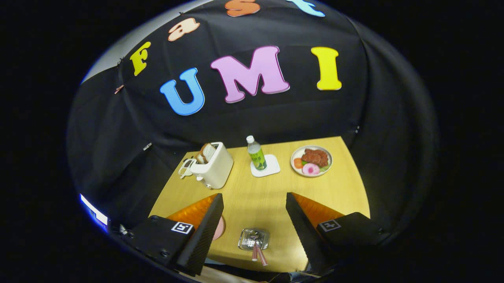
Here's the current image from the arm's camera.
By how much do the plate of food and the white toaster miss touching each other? 0.30 meters.
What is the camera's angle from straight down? 56 degrees.
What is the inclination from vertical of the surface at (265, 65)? 1 degree.
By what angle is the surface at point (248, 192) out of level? 0 degrees.
